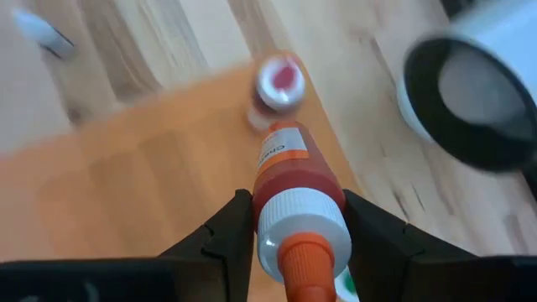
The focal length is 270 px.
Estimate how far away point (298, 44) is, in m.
0.276
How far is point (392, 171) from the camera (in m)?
0.276
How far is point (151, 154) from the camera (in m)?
0.244
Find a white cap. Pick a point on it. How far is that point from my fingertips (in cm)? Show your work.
Where the fingertips would meet: pixel (295, 199), depth ≈ 10.9 cm
White cap: pixel (280, 97), depth ≈ 16.8 cm
Forward = object depth - fingertip depth = 16.8 - 10.9 = 5.9 cm
Right of the fingertips ≈ -0.4 cm
Down from the fingertips ≈ -5.3 cm
Distance = √(forward² + right² + down²) = √(5.9² + (-0.4)² + (-5.3)²) = 7.9 cm
